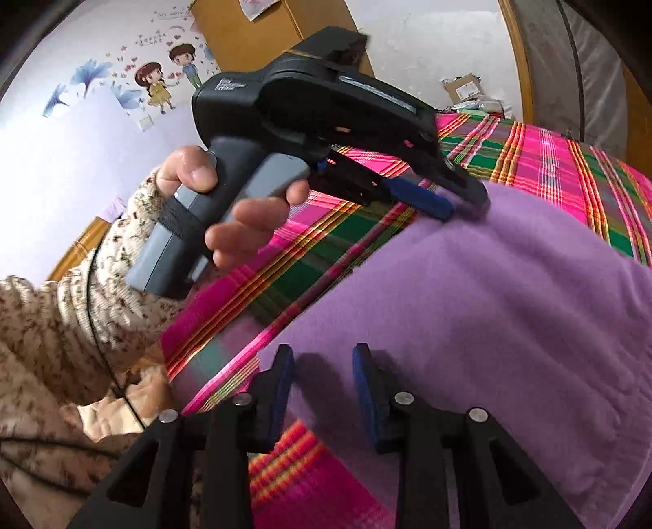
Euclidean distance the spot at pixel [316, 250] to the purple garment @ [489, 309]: 16 cm.
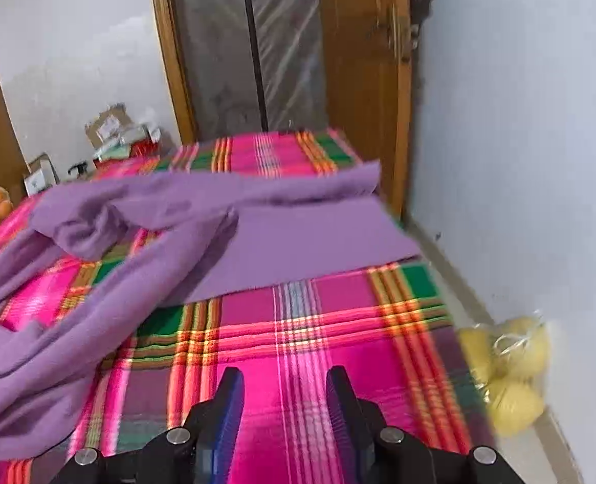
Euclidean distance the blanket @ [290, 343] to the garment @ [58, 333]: 16 cm.
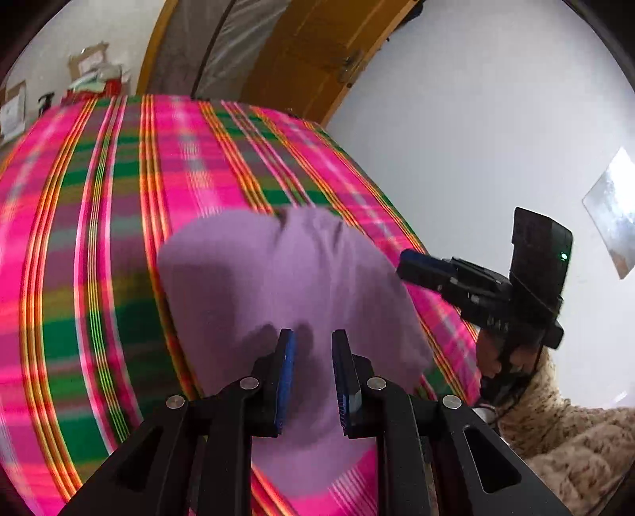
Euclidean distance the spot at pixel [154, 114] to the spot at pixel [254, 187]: 27 cm.
